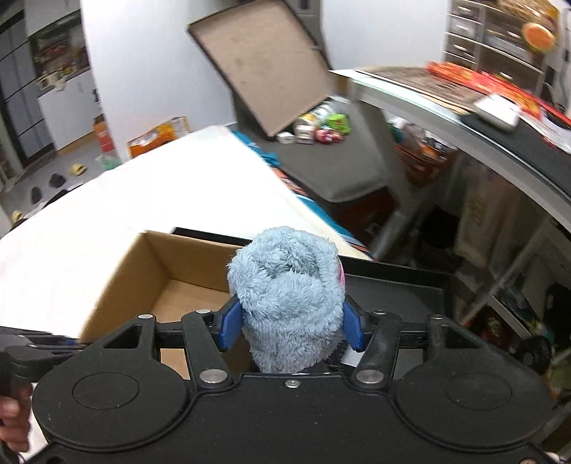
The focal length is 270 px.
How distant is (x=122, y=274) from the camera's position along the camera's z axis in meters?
0.25

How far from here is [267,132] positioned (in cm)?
66.8

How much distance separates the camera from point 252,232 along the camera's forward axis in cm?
41.1

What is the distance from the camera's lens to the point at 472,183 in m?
0.47

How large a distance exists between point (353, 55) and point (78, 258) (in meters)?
0.96

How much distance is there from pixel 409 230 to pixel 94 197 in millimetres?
835

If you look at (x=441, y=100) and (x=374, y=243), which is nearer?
(x=441, y=100)

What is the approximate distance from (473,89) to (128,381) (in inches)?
18.82

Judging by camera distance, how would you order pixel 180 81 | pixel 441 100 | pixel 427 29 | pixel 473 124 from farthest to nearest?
pixel 180 81 > pixel 427 29 > pixel 441 100 > pixel 473 124

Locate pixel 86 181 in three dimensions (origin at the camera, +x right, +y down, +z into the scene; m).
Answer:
(-1.428, -0.381, 1.410)

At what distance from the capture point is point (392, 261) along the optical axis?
70.1cm

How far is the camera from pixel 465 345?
2.73 inches

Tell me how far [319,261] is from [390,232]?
1.959 feet

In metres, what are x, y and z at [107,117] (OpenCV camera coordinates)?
(-1.057, -0.680, 1.140)

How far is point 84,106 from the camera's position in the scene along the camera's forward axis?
171.7 centimetres

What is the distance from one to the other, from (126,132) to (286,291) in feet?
5.33

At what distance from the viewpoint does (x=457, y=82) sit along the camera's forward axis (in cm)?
30.7

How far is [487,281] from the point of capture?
53.6 cm

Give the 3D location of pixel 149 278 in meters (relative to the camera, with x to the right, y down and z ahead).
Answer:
(-0.178, 0.053, 0.295)

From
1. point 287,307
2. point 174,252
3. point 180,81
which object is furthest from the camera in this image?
point 180,81

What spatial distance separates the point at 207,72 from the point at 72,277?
56.08 inches

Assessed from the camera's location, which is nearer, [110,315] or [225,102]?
[110,315]

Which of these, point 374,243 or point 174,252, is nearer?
point 174,252
